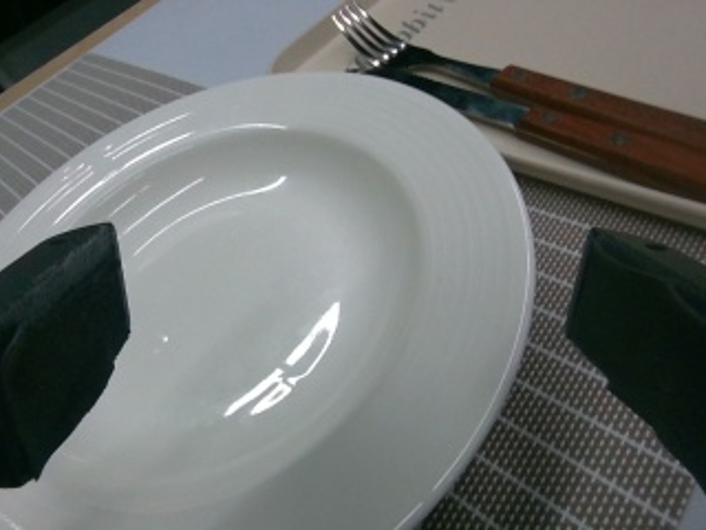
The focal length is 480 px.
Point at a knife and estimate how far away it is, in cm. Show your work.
Location: (665, 166)
Edges: (570, 156), (581, 118)
Size in the image = √((581 - 570)² + (156 - 118)²) = 40 px
Real size ≈ 1.4 cm
Distance = focal length · real size / size in the image = 480 · 1.4 / 40 = 16.8 cm
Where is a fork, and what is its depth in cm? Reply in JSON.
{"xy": [517, 82], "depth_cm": 20.4}
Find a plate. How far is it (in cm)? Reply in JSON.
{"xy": [307, 197], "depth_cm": 19.8}
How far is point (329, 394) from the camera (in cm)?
14.4
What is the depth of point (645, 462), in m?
0.118
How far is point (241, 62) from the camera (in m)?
0.313
